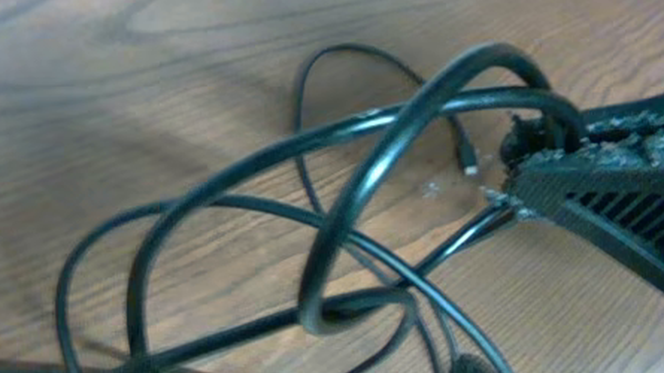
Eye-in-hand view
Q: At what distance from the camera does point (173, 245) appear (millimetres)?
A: 282 mm
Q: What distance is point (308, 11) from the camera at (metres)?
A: 0.404 m
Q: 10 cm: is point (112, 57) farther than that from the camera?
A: yes
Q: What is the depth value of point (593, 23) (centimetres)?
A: 56.5 cm
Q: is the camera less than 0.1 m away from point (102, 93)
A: no
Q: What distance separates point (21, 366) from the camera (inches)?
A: 9.0 in
